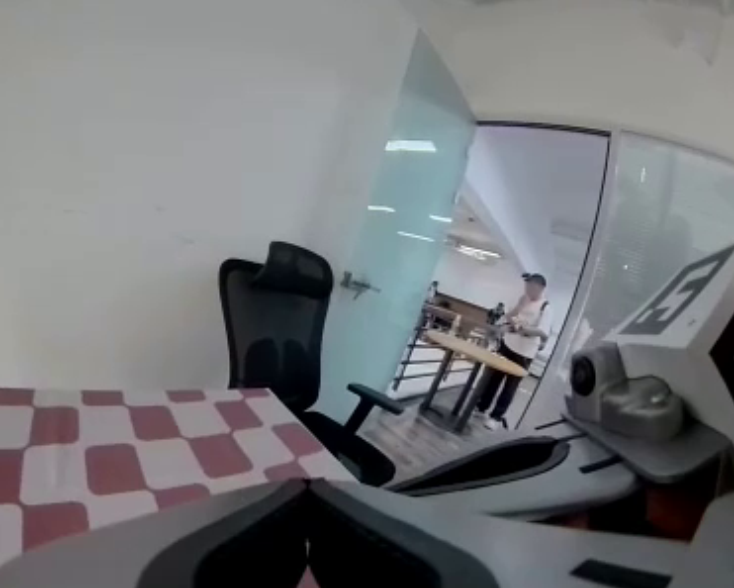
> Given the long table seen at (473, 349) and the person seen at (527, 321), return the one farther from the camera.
The person.
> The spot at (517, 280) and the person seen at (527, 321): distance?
0.49 m.
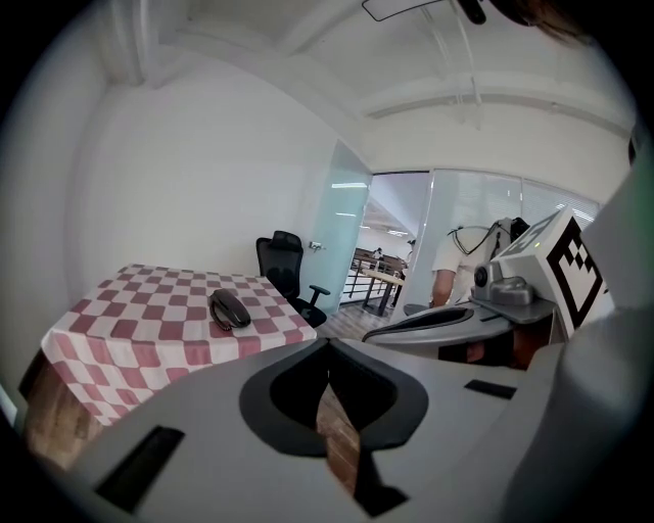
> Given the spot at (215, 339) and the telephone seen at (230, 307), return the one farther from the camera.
The telephone seen at (230, 307).
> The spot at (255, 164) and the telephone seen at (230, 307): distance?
1.32 m.
